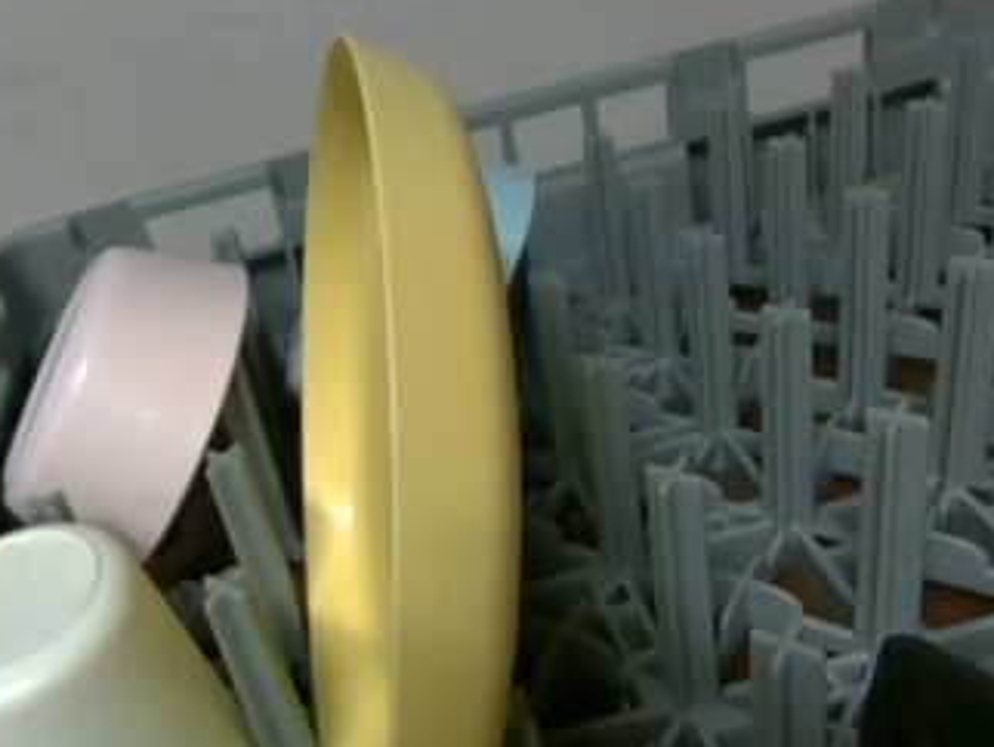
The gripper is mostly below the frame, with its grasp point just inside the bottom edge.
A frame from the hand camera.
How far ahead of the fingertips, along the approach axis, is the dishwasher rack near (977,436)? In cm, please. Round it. Along the gripper's pointing direction, the dishwasher rack near (977,436) lies ahead of the fingertips by 20 centimetres.
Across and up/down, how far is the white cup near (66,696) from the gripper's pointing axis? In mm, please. To center the white cup near (66,696) on the tool axis, the gripper moves 57 millimetres left and 73 millimetres down.
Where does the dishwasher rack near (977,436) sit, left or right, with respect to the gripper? Relative to the gripper, the dishwasher rack near (977,436) is on the right.
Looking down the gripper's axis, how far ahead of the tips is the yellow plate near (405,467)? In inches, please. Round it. For the fingertips to be even with the yellow plate near (405,467), the arm must advance 2 inches.
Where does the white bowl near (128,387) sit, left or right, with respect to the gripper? In this image, the white bowl near (128,387) sits on the gripper's left.
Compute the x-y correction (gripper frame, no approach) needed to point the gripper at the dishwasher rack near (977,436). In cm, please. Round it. The alignment correction needed for the dishwasher rack near (977,436) in the end effector's frame is 19 centimetres right and 7 centimetres down.
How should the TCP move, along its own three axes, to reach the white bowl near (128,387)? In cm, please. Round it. The hand-frame displacement from the fingertips to the white bowl near (128,387) is 7 centimetres left, 6 centimetres down and 20 centimetres forward.
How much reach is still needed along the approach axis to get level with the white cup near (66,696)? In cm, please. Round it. The along-axis distance from the fingertips to the white cup near (66,696) works out to 8 centimetres.
